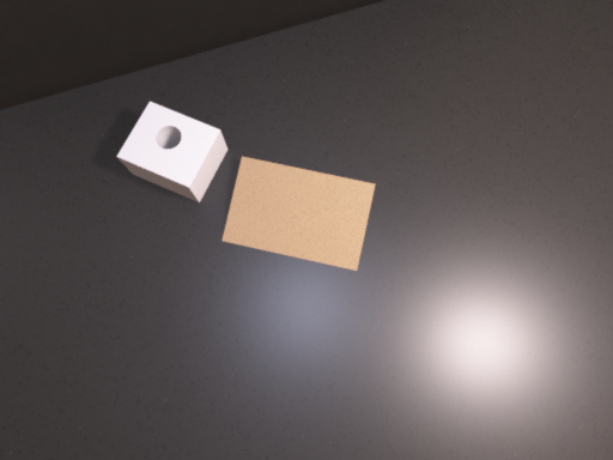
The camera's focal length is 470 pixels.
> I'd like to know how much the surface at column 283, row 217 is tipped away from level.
11°
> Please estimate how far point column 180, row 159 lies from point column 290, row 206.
13 cm
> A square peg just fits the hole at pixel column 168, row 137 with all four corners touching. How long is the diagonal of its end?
3 cm
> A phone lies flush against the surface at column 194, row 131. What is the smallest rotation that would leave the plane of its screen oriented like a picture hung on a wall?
90°
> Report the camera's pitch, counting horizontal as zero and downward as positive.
74°
